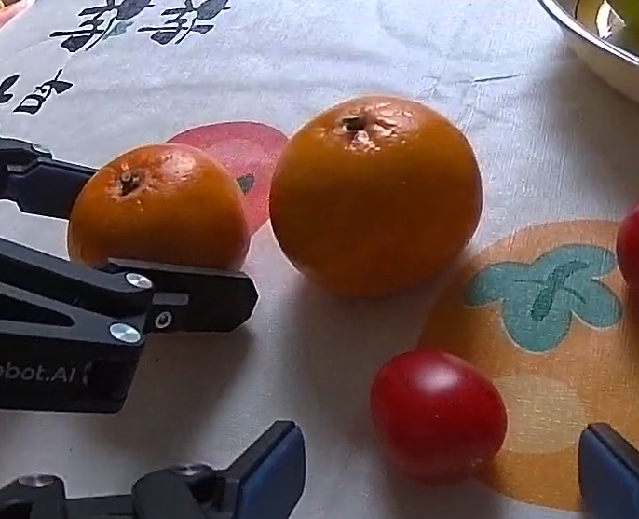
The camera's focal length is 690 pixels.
> Report the depth value at the surface at <419, 471>.
around 15.6cm
> Tell me how far into the scene the surface at <389, 341> sits, measured from the camera.
around 19.8cm
> Is it the surface at <188, 320> or the surface at <635, 165> that's closer to the camera?
the surface at <188, 320>
> Out of the surface at <523, 279> and the surface at <22, 88>, which one is the farther away?
the surface at <22, 88>
